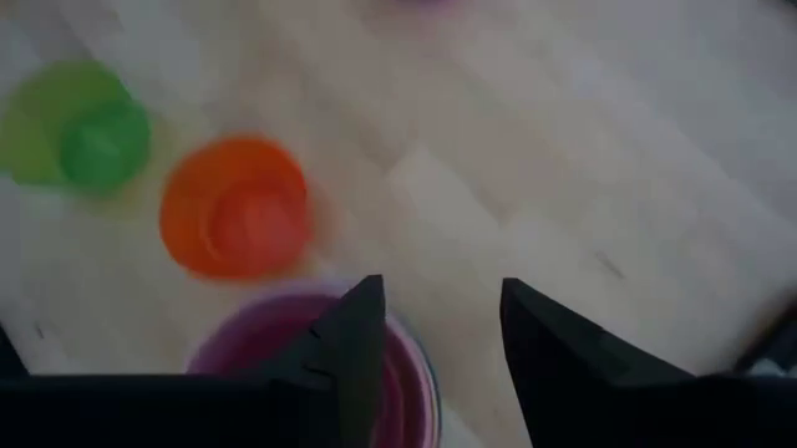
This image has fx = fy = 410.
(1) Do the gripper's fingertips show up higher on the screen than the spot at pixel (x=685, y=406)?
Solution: yes
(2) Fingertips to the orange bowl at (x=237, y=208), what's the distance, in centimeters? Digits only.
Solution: 29.1
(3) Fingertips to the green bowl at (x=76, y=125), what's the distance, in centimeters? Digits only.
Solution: 43.6
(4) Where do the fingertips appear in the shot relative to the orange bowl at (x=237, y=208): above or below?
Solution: below
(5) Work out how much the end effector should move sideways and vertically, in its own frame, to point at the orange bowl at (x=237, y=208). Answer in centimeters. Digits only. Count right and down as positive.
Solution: [-15.5, 5.5]
